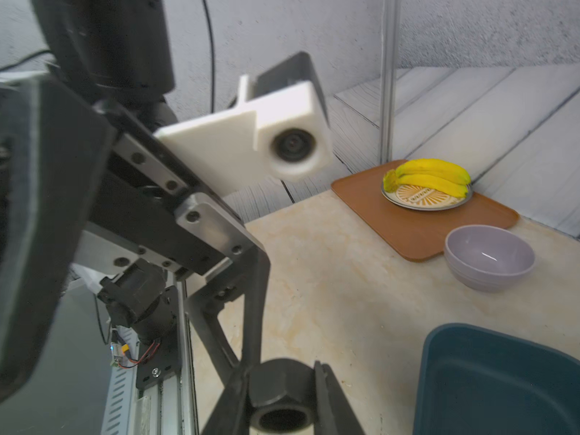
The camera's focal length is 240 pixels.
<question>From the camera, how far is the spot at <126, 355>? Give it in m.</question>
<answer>roughly 0.392 m</answer>
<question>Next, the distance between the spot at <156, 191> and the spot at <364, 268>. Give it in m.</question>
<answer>roughly 0.426 m</answer>
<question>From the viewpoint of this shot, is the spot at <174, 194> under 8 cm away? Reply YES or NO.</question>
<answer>NO</answer>
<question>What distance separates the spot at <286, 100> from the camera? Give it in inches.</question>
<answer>roughly 4.0 in</answer>
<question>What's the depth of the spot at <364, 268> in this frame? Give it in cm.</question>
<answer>roughly 47.6 cm</answer>
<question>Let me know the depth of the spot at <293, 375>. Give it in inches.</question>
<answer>roughly 3.1 in</answer>
